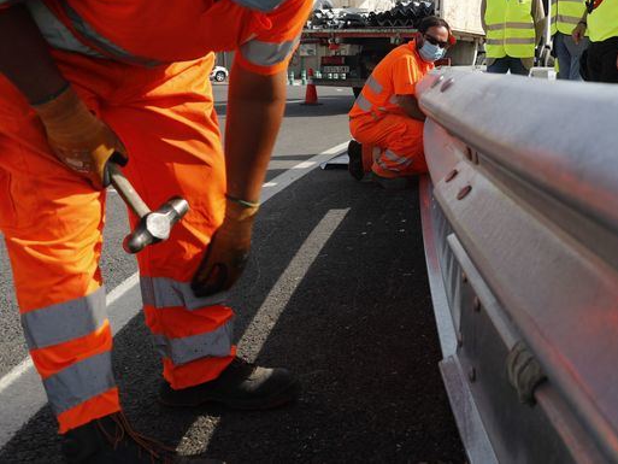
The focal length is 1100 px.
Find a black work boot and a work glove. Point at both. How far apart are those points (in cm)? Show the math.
Black work boot: at (237, 388), depth ~ 191.0 cm
Work glove: at (80, 137), depth ~ 165.3 cm
Offset across the image ~ 46.8 cm
Depth offset = 191.0 - 165.3 = 25.7 cm
Straight-line distance = sqrt(offset across the image**2 + depth offset**2) = sqrt(46.8**2 + 25.7**2) = 53.4 cm
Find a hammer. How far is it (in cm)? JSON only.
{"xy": [147, 218], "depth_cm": 167.4}
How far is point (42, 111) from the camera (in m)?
1.64
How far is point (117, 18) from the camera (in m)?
1.68
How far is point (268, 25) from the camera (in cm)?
184.4
